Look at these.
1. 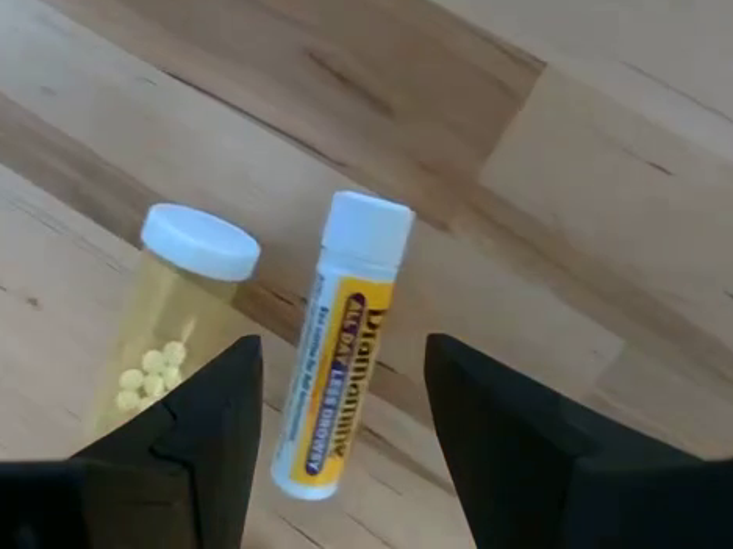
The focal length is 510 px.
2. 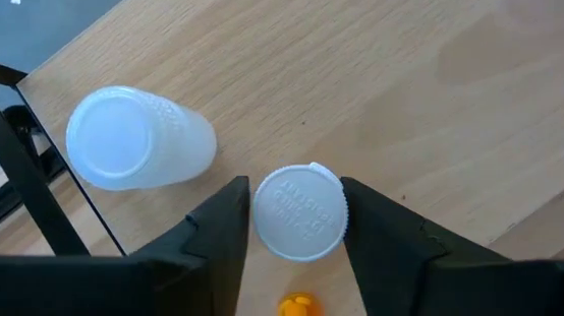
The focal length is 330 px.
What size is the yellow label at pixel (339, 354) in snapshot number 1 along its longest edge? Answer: 50 millimeters
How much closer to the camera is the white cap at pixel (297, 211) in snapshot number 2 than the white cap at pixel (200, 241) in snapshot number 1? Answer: 26 millimeters
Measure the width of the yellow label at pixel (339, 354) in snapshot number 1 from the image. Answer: 11 millimeters
